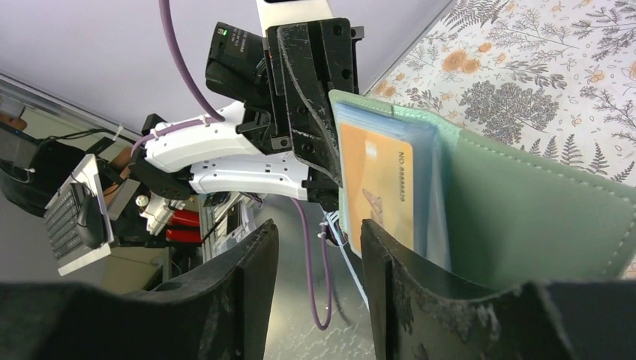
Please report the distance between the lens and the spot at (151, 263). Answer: 2935 mm.
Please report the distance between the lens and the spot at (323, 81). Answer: 232 mm.
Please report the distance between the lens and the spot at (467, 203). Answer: 135 mm.
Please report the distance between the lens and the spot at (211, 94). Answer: 710 mm.
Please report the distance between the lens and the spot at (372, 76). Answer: 792 mm.
